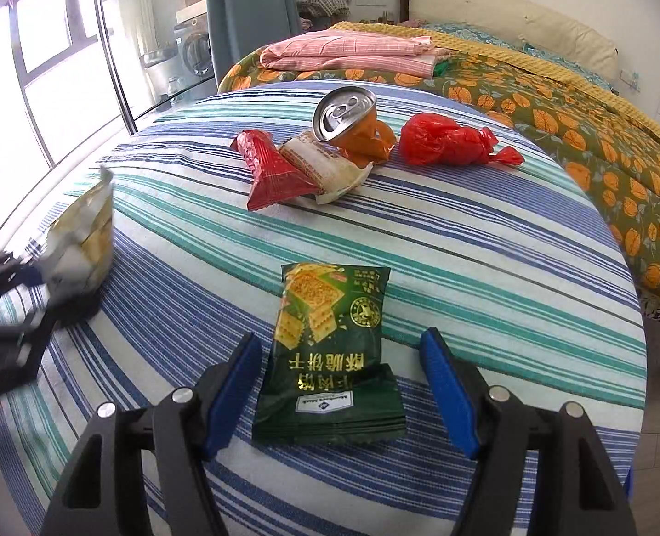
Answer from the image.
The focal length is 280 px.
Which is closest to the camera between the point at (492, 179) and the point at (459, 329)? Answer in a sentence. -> The nearer one is the point at (459, 329).
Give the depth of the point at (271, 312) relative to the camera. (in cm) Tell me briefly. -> About 13.4 cm.
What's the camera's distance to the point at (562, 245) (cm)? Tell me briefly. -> About 15.2 cm from the camera.
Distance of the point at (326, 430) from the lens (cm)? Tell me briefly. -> About 8.7 cm from the camera.
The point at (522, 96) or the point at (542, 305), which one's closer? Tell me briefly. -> The point at (542, 305), I think.
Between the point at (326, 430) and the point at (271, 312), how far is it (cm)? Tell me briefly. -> Roughly 6.5 cm.
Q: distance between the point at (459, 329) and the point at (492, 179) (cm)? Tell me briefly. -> ~15.1 cm
